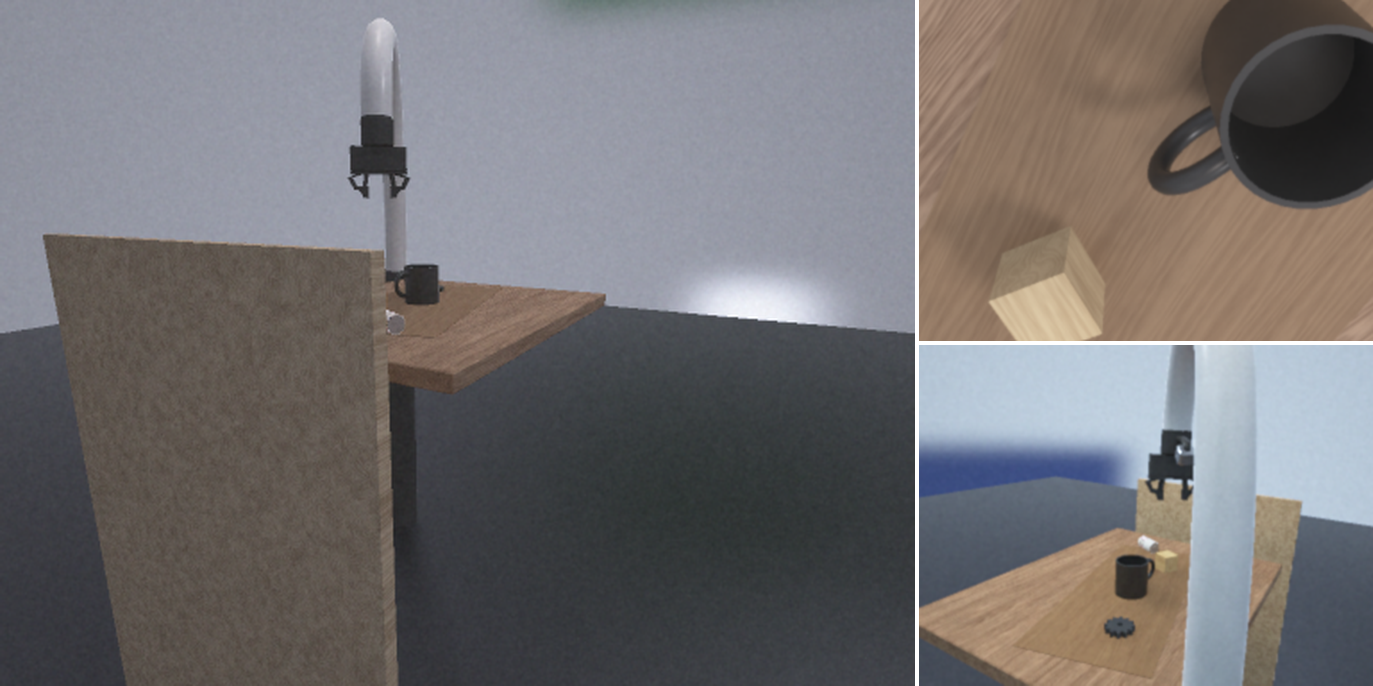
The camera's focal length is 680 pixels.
- the cube at x=1049, y=294 camera depth: 32.1 cm
- sensor-to-mug at x=1296, y=100 distance: 31.7 cm
- est. distance the cube at x=1049, y=294 to the mug at x=1296, y=100: 14.8 cm
- lens-to-point x=1226, y=220 distance: 35.1 cm
